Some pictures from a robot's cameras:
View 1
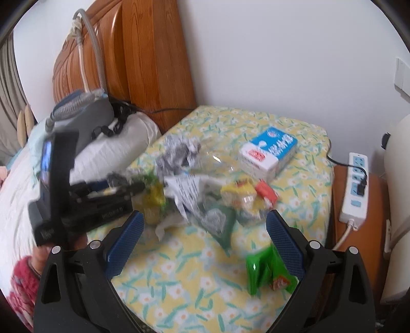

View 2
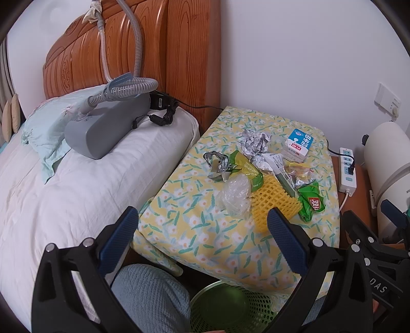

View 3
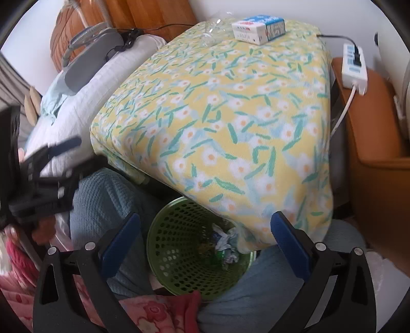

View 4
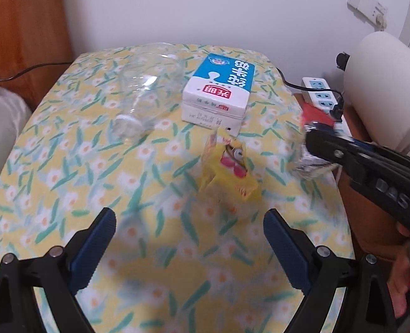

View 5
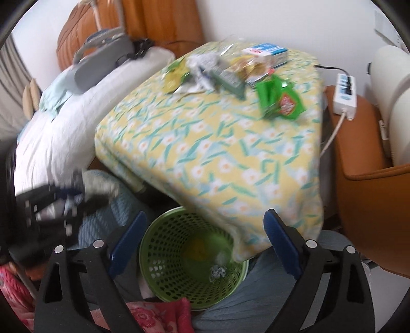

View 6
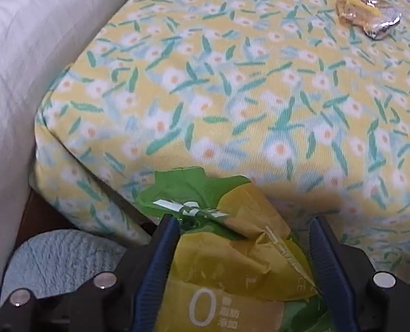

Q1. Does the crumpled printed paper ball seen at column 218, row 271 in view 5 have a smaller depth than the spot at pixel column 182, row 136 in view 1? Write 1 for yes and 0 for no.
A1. 0

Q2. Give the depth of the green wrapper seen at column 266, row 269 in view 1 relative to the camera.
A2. 12.9 centimeters

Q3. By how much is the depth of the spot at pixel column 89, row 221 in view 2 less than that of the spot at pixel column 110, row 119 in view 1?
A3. 19.5 centimeters

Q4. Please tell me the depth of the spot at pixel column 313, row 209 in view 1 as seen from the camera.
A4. 19.5 centimeters

